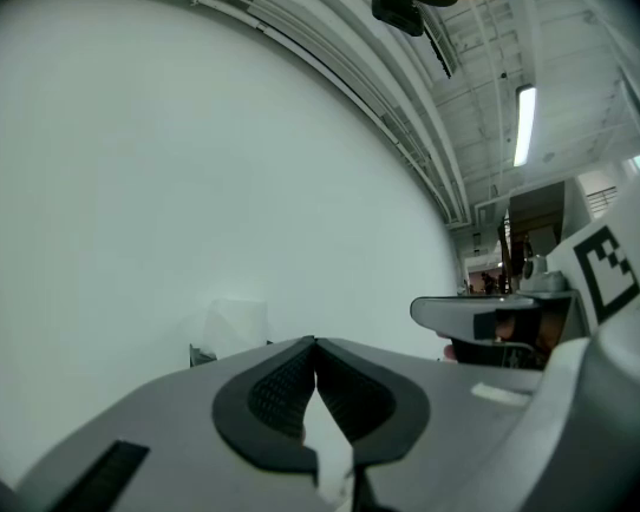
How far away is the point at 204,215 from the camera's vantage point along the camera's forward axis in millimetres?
336

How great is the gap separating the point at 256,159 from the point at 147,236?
35.0cm

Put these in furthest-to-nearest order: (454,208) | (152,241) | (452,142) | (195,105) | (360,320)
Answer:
(454,208)
(452,142)
(360,320)
(195,105)
(152,241)

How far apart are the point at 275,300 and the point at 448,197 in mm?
3101

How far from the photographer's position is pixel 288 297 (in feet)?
1.479

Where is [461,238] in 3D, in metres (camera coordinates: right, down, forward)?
(3.618, -0.413, 3.939)

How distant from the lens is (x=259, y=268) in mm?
408

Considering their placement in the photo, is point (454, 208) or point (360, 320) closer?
point (360, 320)

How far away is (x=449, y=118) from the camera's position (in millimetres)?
1395

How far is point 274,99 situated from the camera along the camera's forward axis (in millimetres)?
555

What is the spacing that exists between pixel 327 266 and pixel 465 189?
311.0cm

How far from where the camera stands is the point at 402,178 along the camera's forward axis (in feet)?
4.830

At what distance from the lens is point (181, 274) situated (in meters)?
0.287

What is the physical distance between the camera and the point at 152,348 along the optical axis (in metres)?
0.223

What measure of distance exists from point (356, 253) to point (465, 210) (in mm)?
3222

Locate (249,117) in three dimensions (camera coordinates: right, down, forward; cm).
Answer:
(-22.2, -45.0, 45.9)

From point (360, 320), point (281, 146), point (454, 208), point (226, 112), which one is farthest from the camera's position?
point (454, 208)

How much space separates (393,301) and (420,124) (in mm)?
1458

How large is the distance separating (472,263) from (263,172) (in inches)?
211.41

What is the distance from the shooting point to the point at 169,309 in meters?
0.260

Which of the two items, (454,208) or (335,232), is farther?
(454,208)

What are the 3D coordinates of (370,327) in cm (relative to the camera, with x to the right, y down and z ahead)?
(20.2, 28.6, 68.0)

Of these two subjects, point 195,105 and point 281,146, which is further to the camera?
point 281,146
